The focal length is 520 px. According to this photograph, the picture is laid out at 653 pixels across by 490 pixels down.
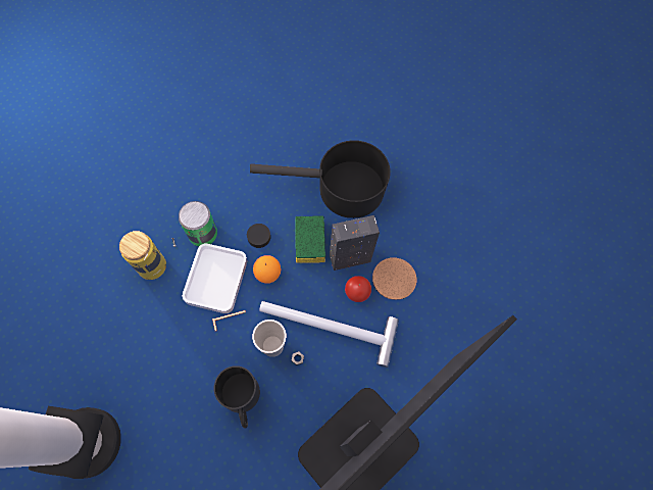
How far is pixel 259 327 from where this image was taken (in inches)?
43.70

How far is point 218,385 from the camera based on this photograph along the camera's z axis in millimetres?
1096

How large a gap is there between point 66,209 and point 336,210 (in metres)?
0.690

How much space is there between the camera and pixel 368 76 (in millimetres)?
1486

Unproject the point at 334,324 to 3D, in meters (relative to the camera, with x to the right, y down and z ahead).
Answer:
(0.016, 0.180, 1.187)

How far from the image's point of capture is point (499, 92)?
1.474 meters

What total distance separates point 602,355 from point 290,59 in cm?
110.5

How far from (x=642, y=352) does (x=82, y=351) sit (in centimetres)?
126.8

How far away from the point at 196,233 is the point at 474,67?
0.917 meters

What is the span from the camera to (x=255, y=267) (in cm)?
120.6

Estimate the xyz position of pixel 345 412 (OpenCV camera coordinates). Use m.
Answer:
(0.040, 0.362, 1.130)

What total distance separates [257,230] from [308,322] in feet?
0.862

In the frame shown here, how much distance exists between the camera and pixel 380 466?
1.093 m

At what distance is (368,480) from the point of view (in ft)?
3.548

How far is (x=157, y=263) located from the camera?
1.189m

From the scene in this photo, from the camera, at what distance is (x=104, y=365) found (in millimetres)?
1160

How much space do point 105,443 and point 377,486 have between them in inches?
22.45

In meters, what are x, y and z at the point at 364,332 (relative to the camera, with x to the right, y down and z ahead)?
(0.085, 0.197, 1.183)
